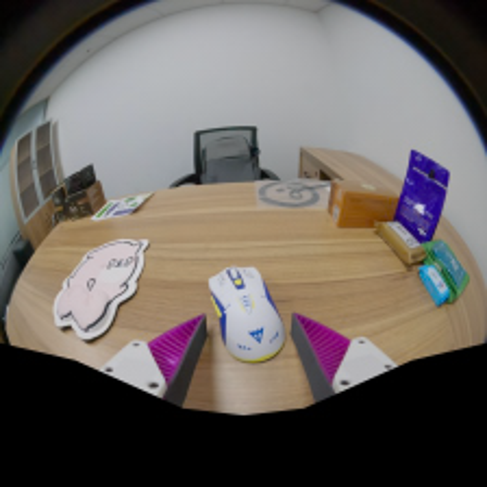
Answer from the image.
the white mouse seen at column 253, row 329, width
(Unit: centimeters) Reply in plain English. The white mouse seen at column 253, row 329 is roughly 5.3 cm across.
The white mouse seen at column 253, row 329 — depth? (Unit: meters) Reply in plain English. The distance between the lens and the white mouse seen at column 253, row 329 is 0.162 m.
